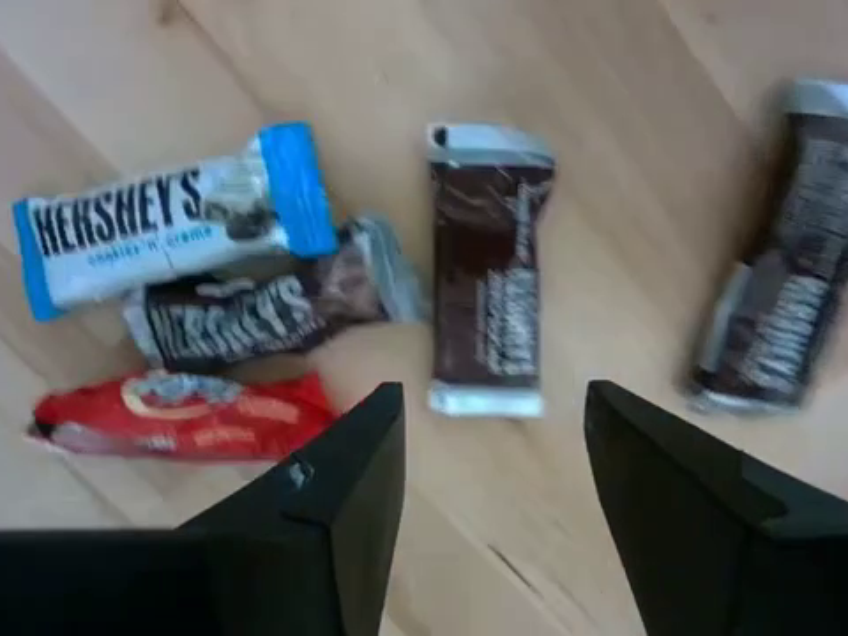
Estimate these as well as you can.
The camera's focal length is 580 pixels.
**Question:** Looking at this frame, should the TCP go left to align with the red bar located at <181, 410>? Answer yes or no.
**Answer:** yes

**Question:** How far must the jaws travel forward to reach the level of the red bar located at <181, 410> (inches)? Number only.
**Answer:** 1.5

**Question:** Is 0.71 in more than the distance from the fingertips to the dark brown bar located at <490, 292>? Answer yes or no.
**Answer:** no

